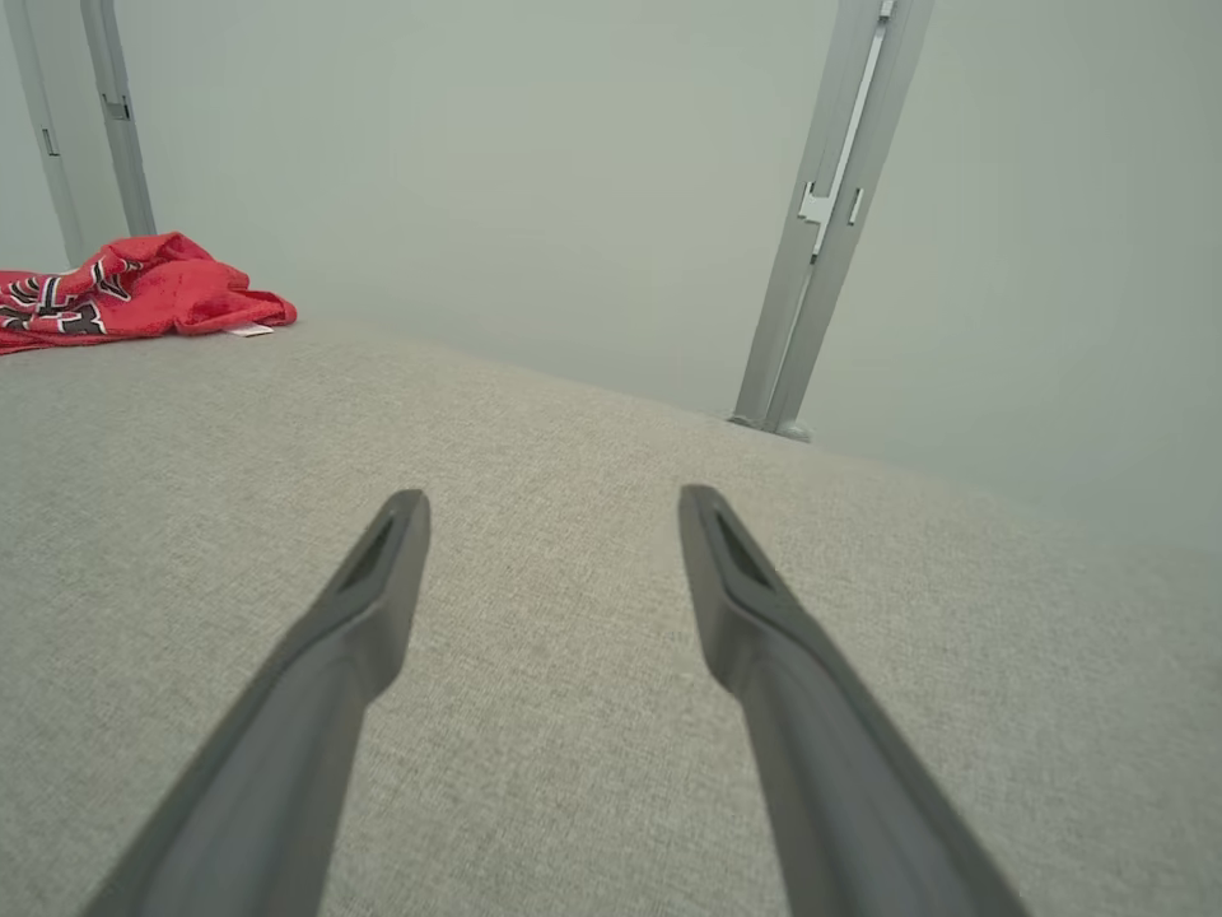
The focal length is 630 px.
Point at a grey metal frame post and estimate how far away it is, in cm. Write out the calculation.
Pixel: (805, 278)
Opposite edges: (791, 200), (864, 219)
Apparent span = √((864 - 791)² + (219 - 200)²) = 75 px
Actual span ≈ 7.6 cm
Depth = focal length · actual span / apparent span = 630 · 7.6 / 75 = 63.8 cm
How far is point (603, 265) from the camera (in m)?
0.758
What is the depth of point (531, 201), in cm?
76.1
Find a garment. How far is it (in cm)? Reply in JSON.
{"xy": [149, 291], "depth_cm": 50.7}
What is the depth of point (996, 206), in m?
0.581
